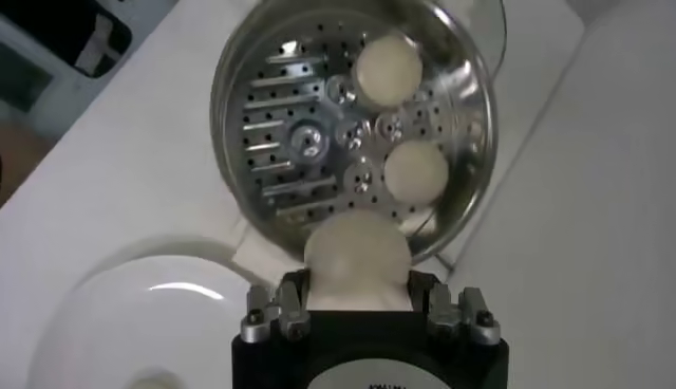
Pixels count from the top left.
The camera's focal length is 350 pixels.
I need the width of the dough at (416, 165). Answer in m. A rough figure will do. Roughly 0.07 metres.
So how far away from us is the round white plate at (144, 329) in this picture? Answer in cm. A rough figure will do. Roughly 47 centimetres.
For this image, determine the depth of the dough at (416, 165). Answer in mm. Roughly 386 millimetres.
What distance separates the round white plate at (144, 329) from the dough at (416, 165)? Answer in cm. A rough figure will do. Roughly 43 centimetres.
